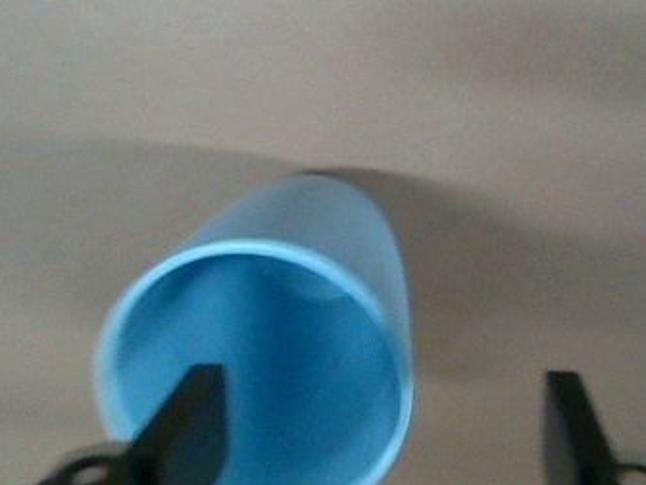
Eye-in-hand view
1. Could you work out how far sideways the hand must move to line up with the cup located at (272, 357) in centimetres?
4.4cm to the left
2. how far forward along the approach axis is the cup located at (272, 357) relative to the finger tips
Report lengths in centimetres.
8.9cm
